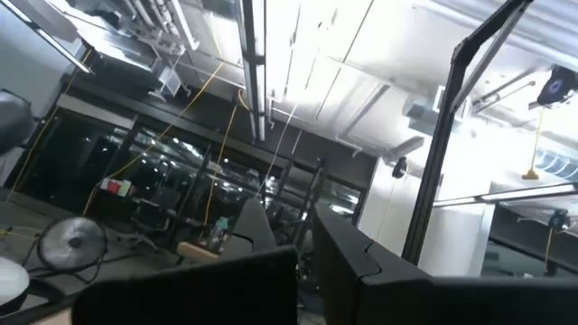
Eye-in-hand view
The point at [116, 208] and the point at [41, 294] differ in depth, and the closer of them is the point at [41, 294].
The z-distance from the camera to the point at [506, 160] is 3.37 m.
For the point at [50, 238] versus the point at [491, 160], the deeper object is the point at [491, 160].
